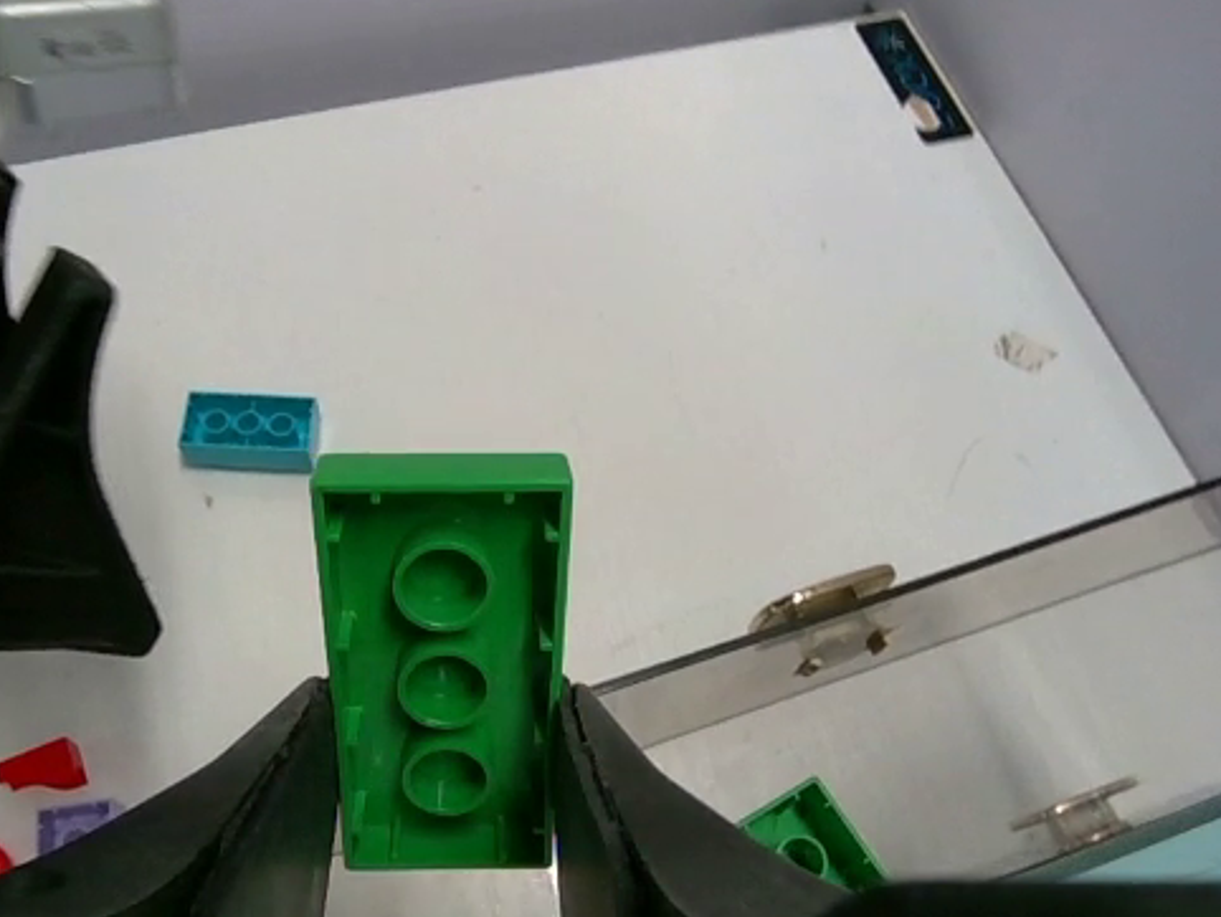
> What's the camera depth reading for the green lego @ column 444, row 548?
around 126 millimetres
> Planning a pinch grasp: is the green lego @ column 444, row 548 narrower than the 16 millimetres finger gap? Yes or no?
no
